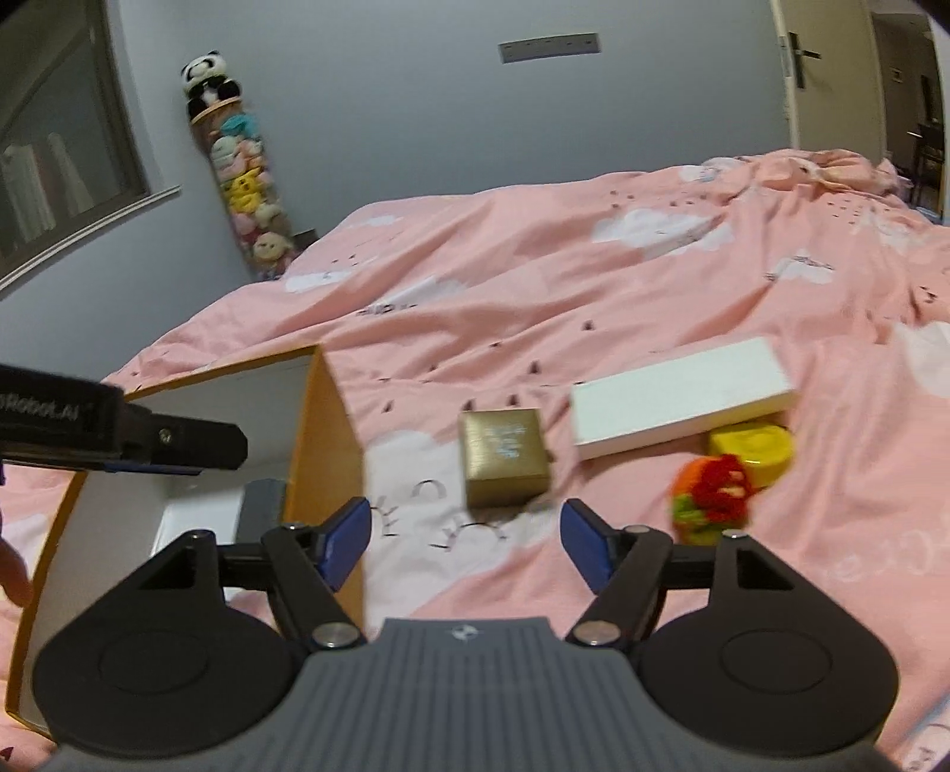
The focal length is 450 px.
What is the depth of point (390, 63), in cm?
149.7
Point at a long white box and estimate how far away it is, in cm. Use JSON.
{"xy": [677, 404], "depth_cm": 27.0}
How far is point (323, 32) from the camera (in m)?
1.391
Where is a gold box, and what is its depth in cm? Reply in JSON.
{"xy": [504, 457], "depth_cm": 30.2}
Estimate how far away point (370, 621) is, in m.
0.262
